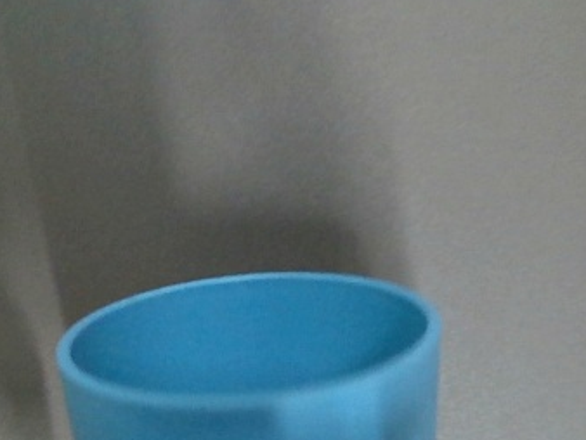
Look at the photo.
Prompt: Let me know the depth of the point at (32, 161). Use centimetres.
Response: 17.7 centimetres

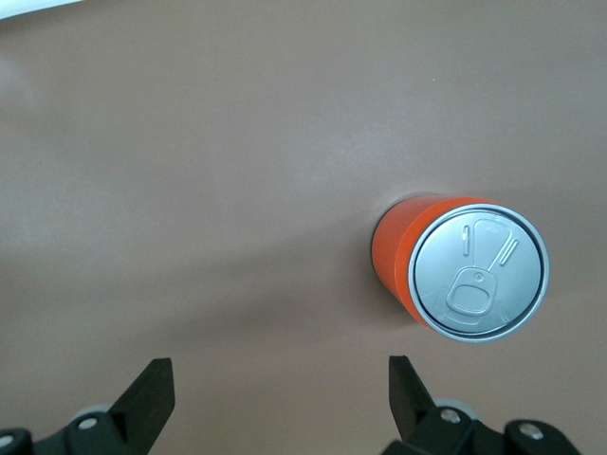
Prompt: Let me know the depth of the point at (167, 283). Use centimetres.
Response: 63.8 centimetres

